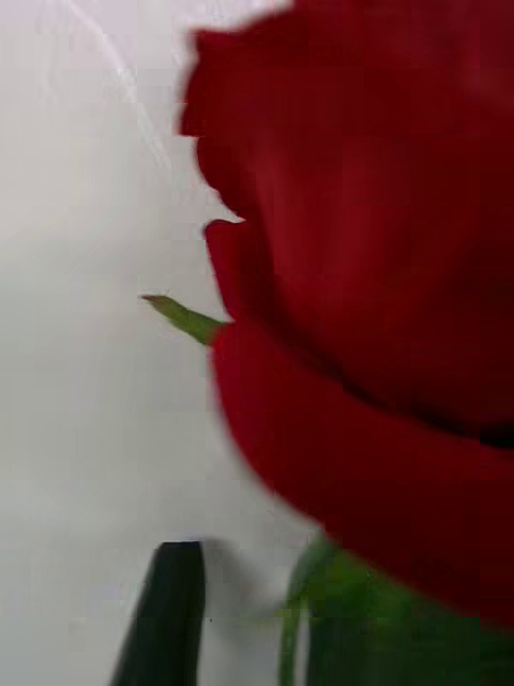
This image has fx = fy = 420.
Is pixel 118,373 less than 6 centimetres away from where the picture was taken?
=> nope
From where this photo was taken, how far away is pixel 172,474, in centimetres?
=> 10.4
Tell me how far into the scene pixel 60,411 sits, measured from the camera. Use centimetres.
=> 10.7
So how far away from us is pixel 246,498 in this picture, in centimetres?
=> 10.2
